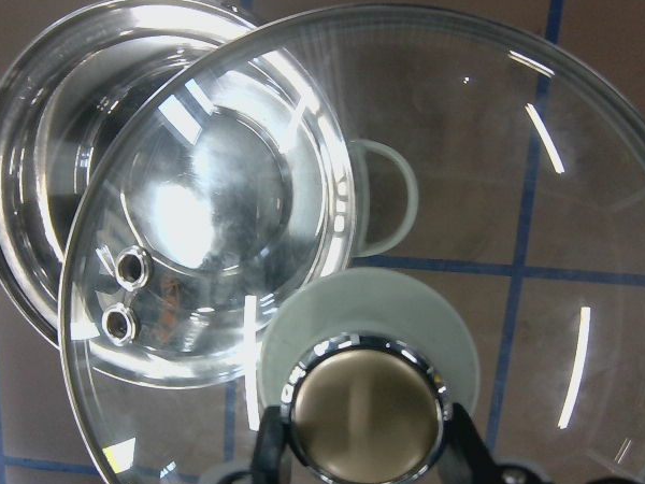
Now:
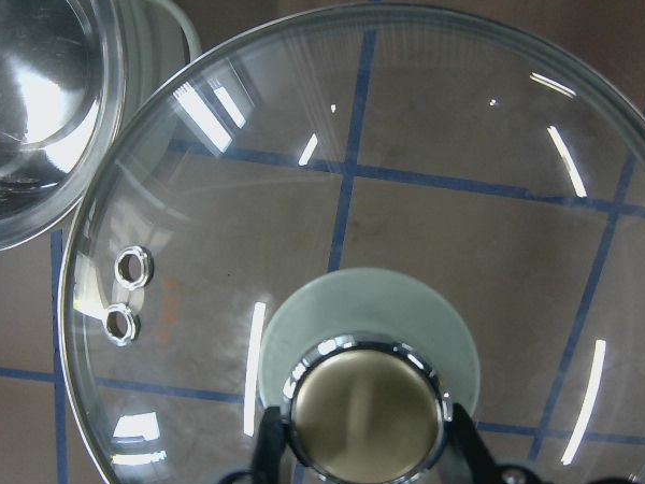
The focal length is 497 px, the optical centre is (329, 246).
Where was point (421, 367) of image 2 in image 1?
moved
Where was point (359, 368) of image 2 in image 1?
moved
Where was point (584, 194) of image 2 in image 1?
out of view
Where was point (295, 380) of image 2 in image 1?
moved
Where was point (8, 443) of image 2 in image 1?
out of view
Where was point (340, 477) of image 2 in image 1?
moved
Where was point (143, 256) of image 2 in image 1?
hidden
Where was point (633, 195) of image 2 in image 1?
out of view
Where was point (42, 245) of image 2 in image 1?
hidden
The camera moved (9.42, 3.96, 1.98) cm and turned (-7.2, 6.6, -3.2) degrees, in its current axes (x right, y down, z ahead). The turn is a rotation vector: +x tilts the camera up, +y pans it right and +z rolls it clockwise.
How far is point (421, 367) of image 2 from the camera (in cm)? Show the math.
In image 1: it moved, so can't triangulate
Depth ≈ 13.3 cm
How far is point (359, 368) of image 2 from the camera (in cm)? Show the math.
In image 1: it moved, so can't triangulate
Depth ≈ 13.2 cm
